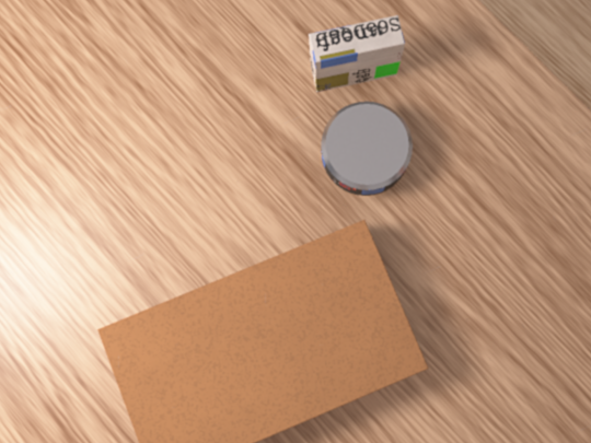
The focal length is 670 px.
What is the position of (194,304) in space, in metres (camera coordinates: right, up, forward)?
(-0.089, -0.074, 0.596)

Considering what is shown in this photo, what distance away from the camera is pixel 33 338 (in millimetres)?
639

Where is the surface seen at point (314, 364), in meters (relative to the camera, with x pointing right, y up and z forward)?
(0.017, -0.125, 0.583)

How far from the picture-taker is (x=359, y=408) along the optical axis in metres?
0.613

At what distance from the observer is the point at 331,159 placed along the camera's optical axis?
0.618m

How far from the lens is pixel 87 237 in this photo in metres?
0.652

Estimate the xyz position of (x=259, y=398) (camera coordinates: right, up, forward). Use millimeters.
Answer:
(-31, -154, 580)

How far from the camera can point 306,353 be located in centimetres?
58.4

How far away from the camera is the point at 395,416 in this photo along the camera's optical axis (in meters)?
0.611

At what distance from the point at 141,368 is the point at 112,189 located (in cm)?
17.8

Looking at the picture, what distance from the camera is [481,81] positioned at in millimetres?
660

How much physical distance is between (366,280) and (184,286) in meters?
0.175

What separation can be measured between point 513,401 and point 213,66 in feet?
1.422

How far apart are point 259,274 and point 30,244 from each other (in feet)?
0.754

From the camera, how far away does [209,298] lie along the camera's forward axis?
59.7 cm

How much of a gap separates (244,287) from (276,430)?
0.127 meters

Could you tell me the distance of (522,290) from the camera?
62.4 cm
